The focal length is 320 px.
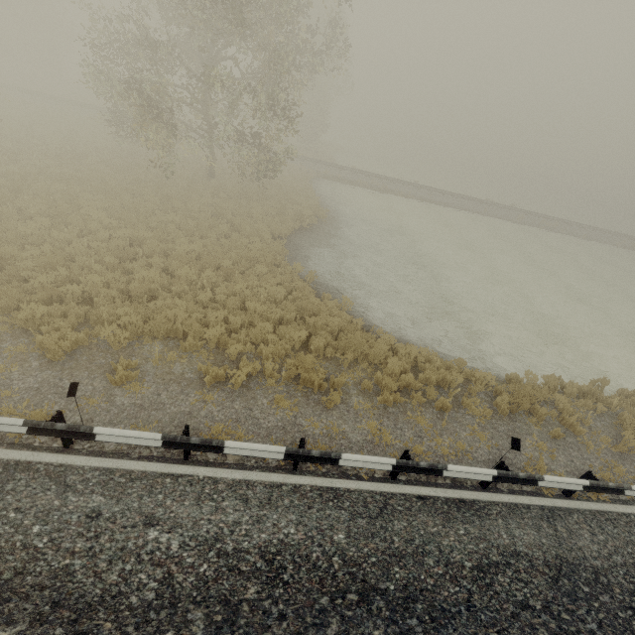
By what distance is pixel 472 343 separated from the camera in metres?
12.3

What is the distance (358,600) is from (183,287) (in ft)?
29.3

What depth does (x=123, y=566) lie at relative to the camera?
4.30 metres

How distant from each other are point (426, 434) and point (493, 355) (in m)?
6.01

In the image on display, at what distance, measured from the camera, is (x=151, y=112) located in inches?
539

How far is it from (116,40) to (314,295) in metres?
18.9

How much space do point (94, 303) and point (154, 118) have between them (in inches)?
402

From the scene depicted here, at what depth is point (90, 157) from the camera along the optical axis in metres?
18.7

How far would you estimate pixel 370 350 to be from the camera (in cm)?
938

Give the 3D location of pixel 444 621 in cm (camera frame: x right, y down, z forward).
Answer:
(181, 435, 454)

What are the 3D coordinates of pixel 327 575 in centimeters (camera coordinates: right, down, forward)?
(15, 383, 470)

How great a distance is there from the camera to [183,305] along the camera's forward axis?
30.5 feet

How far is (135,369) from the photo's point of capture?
24.0 ft

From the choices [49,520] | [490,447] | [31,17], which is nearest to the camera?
[49,520]

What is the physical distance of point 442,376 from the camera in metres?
9.10

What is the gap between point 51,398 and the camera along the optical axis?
20.6ft

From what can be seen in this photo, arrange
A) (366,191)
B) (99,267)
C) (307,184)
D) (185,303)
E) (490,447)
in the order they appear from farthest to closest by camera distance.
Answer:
(366,191) > (307,184) > (99,267) > (185,303) > (490,447)

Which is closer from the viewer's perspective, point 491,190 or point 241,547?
point 241,547

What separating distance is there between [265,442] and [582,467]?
7.77m

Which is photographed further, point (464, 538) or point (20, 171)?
point (20, 171)

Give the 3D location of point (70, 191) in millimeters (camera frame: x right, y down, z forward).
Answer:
(-11157, -5680, 14367)

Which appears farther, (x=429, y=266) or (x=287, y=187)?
(x=287, y=187)

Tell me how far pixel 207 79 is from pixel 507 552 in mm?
19048
